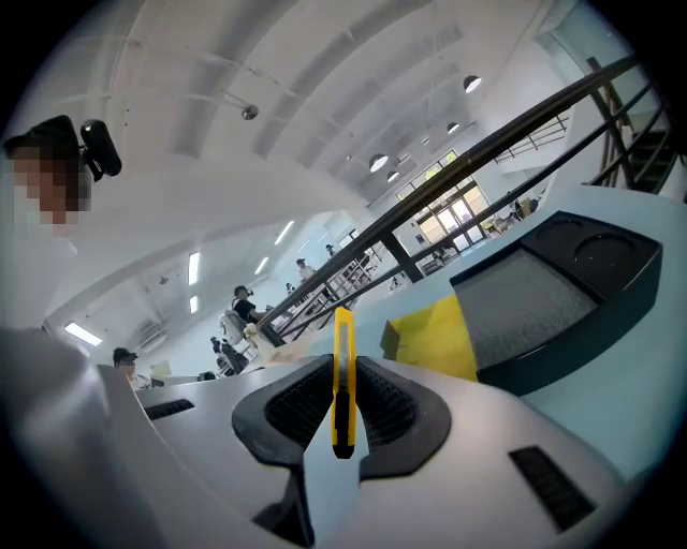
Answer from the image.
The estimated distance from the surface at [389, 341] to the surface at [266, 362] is 1083mm.
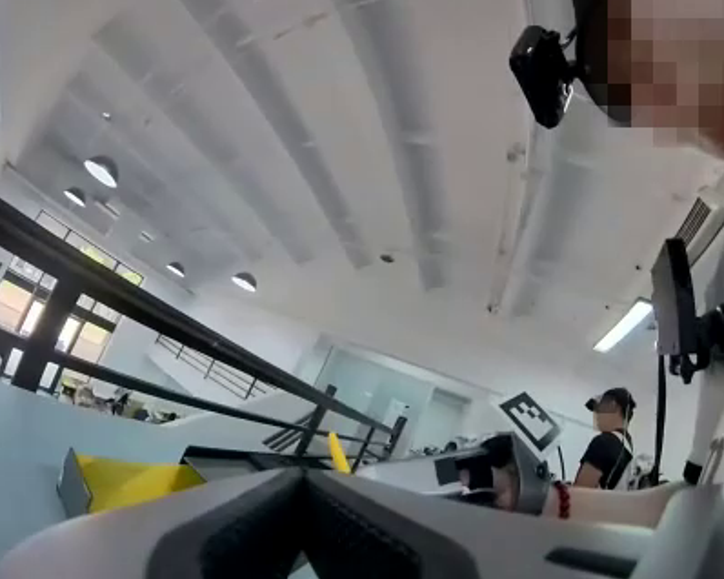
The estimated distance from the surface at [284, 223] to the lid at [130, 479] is 5260mm.
